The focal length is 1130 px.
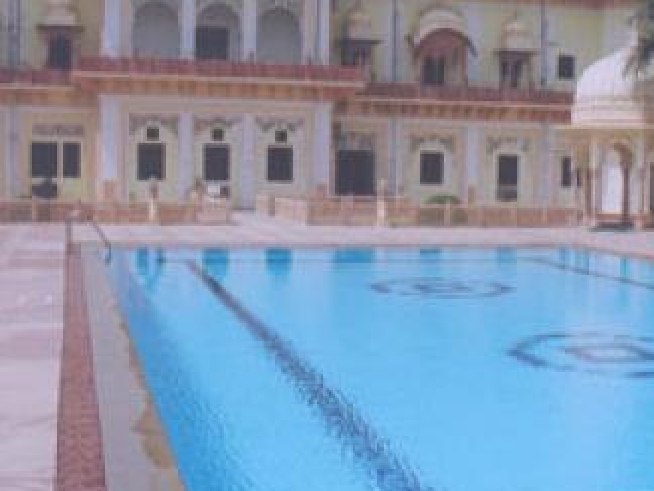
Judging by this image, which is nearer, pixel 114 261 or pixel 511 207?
pixel 114 261

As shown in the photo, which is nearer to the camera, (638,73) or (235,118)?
(638,73)

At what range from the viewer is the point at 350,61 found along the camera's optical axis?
1410 inches

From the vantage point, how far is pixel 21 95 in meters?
32.4

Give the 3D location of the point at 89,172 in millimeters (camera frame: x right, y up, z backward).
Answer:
(-6952, 2135, -33296)

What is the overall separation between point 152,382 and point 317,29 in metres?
25.4

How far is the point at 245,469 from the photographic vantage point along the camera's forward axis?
23.1 ft

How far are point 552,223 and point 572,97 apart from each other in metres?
8.74

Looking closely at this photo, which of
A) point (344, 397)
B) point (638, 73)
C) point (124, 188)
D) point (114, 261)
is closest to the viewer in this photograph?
point (344, 397)

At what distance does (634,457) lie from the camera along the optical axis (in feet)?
24.5

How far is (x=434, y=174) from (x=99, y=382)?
28.8 meters

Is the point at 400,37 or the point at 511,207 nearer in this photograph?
the point at 511,207

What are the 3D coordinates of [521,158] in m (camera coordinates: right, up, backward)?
(6.27, 2.79, -36.29)

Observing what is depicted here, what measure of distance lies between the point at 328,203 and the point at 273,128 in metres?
6.63

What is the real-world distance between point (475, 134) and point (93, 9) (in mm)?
12352

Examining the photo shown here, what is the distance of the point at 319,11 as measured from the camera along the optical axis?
33.6 meters

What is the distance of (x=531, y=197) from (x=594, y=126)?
31.2 ft

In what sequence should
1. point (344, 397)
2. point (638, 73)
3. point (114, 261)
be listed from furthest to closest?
1. point (638, 73)
2. point (114, 261)
3. point (344, 397)

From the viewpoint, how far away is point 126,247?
67.7 feet

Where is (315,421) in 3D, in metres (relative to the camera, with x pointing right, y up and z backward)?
(-0.08, -1.28, -8.29)

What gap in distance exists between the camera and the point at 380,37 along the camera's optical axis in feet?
117

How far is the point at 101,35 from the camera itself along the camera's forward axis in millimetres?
33063

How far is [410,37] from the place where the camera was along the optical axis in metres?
35.9
